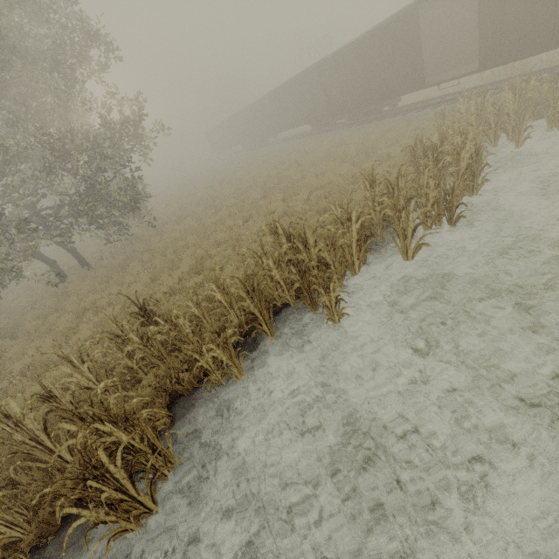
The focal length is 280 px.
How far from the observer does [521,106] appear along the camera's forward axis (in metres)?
9.12

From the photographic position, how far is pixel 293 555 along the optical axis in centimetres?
319

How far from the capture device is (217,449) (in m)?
4.43

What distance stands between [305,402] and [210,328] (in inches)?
109

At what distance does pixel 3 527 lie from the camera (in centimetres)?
396

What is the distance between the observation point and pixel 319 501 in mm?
3502

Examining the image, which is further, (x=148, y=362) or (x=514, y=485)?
(x=148, y=362)

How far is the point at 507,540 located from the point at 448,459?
0.77 m

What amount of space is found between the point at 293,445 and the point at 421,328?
2950 mm

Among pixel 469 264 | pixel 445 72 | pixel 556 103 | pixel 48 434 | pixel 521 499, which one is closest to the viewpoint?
pixel 521 499

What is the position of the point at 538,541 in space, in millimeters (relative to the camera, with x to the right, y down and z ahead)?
(2485, 2518, 2682)

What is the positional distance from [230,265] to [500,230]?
7.12m

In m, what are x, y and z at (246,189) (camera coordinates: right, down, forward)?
(-2.11, -5.78, 18.05)

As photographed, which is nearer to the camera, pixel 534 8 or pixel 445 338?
pixel 445 338

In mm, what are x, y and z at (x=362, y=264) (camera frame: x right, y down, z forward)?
(1917, -355, 6492)

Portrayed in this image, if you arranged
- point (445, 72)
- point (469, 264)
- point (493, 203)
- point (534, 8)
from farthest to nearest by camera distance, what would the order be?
1. point (445, 72)
2. point (534, 8)
3. point (493, 203)
4. point (469, 264)

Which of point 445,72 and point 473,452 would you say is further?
point 445,72

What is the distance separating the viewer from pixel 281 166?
66.3ft

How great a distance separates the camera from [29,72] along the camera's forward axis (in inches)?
461

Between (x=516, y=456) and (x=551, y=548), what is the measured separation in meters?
0.80

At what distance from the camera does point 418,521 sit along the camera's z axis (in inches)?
121

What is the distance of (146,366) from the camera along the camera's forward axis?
19.9 ft
